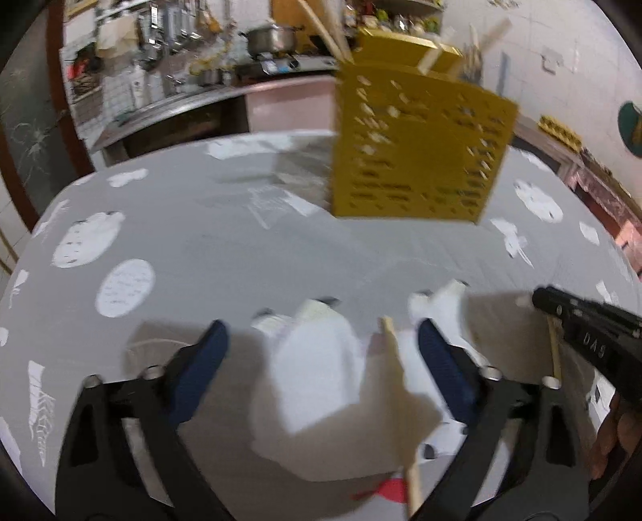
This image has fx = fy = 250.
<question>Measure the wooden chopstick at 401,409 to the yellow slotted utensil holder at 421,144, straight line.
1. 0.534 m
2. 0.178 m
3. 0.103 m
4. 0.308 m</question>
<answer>2. 0.178 m</answer>
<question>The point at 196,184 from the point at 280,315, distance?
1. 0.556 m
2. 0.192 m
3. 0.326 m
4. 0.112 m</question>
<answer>2. 0.192 m</answer>
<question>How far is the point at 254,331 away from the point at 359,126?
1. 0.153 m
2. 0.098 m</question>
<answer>1. 0.153 m</answer>
